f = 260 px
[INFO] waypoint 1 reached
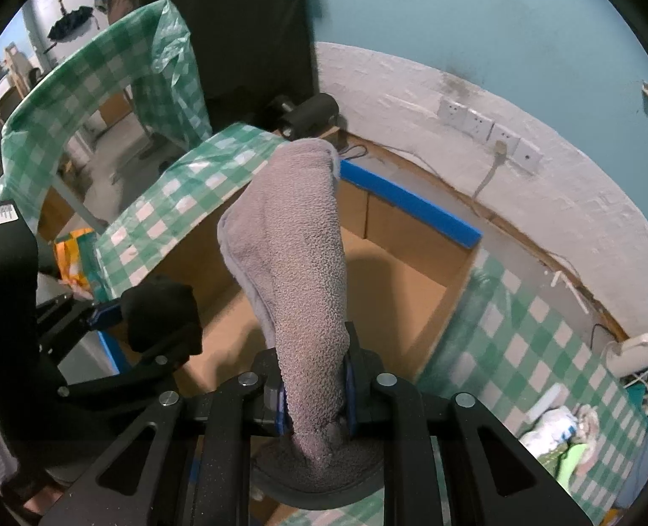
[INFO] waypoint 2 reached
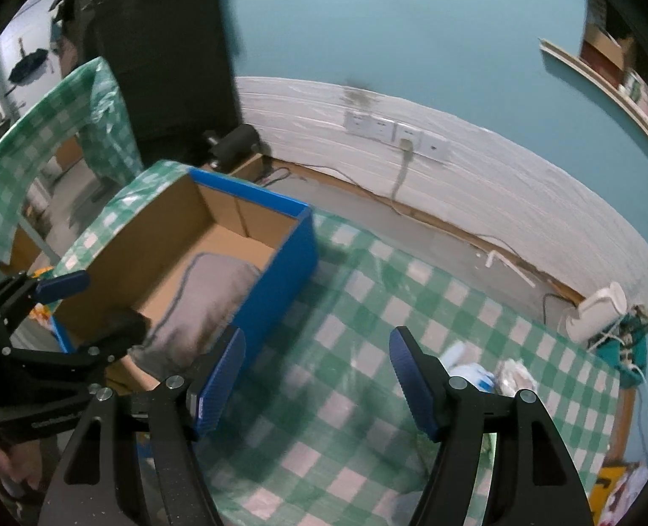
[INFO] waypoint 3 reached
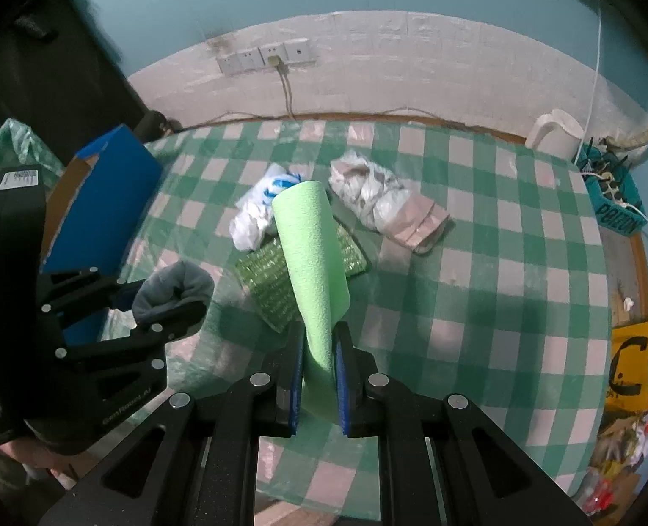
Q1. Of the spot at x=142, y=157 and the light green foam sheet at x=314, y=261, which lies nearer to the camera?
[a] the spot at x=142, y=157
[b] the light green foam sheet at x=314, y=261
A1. [b]

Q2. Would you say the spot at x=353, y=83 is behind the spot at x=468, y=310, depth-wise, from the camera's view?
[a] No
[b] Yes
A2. [b]

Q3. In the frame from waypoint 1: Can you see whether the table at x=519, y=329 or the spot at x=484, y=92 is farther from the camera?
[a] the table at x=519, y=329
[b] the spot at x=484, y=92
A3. [b]

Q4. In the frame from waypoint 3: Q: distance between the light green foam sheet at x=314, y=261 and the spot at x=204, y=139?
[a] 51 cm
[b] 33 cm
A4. [b]

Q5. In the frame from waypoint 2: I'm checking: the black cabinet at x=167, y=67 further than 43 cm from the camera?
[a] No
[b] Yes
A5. [b]

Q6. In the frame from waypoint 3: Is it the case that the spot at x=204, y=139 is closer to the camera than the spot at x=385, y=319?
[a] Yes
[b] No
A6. [b]

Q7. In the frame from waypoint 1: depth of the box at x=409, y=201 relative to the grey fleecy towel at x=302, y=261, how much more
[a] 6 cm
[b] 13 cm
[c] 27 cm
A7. [b]

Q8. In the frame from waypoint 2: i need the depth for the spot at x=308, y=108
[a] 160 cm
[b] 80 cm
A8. [b]

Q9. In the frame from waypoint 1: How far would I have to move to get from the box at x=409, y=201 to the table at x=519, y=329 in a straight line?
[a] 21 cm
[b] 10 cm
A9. [a]

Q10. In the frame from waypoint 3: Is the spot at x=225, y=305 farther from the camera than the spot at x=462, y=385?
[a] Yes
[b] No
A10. [a]

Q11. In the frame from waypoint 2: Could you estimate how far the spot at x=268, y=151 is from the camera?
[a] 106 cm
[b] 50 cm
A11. [a]

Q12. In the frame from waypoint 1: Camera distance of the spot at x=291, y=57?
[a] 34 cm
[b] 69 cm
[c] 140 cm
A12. [b]

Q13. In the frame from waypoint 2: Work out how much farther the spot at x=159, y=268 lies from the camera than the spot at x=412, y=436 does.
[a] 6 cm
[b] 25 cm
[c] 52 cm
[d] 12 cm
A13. [d]

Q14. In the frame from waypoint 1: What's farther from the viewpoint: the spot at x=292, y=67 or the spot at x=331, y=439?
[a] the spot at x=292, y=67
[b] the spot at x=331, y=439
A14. [a]

